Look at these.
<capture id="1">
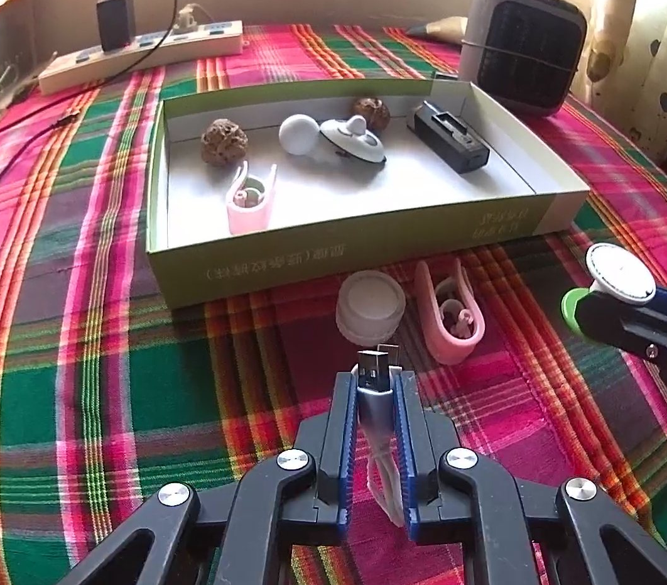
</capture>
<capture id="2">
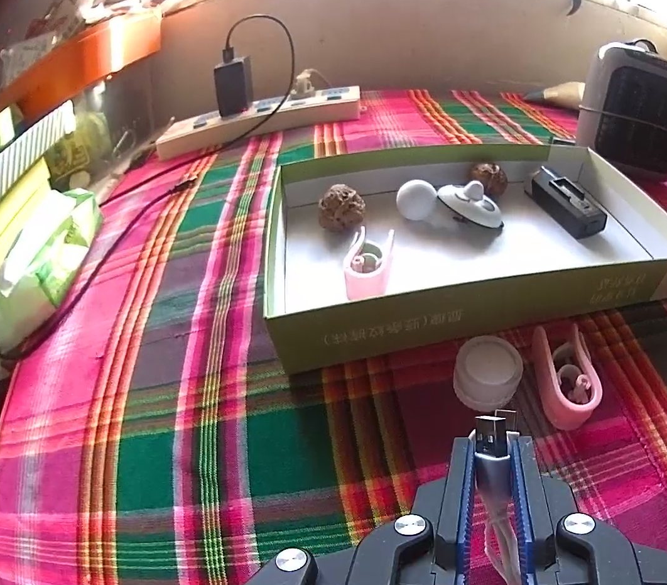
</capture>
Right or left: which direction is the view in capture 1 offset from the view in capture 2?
right
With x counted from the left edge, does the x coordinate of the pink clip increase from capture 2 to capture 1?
no
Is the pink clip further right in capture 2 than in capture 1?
yes
